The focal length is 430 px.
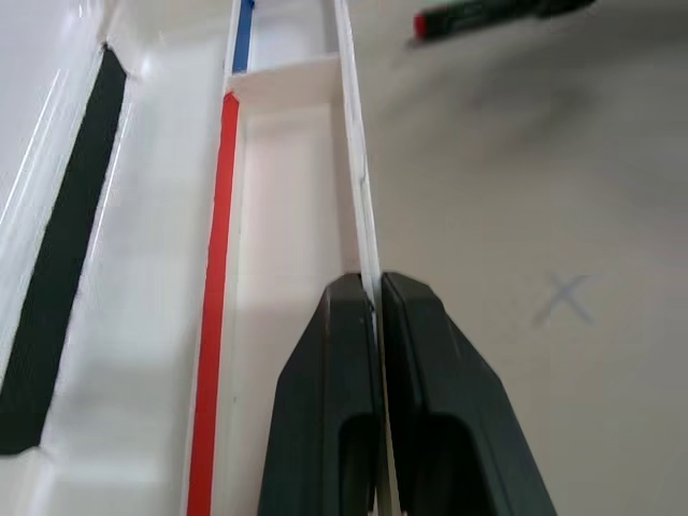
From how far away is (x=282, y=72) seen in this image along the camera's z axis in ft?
0.493

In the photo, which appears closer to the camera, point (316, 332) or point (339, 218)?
point (316, 332)

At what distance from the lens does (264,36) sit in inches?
6.87

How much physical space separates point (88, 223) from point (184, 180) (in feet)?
0.115

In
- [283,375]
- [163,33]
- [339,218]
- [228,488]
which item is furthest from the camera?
[163,33]

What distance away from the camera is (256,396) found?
10.6cm

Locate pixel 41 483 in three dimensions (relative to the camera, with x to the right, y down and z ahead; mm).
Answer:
(-82, 60, 113)

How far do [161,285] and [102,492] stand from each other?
5.8 cm

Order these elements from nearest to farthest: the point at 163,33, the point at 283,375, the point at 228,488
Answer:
the point at 283,375 → the point at 228,488 → the point at 163,33

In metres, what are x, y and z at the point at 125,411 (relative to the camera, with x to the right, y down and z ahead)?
(-0.061, 0.042, 0.117)

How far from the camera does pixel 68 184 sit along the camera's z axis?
14.0 cm

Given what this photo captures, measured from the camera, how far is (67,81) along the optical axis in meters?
0.151

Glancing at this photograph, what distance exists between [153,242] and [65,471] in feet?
0.230

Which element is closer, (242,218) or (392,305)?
(392,305)

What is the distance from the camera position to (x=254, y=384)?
0.353 feet

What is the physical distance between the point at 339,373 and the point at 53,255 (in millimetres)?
115

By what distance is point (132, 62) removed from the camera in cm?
18.0

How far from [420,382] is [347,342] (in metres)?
0.012

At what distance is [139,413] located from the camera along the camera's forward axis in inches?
4.55

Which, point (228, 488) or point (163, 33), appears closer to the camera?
point (228, 488)

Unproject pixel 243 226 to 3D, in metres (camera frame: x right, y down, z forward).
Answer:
(-0.032, -0.011, 0.135)

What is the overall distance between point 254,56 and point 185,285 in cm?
10.0

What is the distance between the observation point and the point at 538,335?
0.159 meters
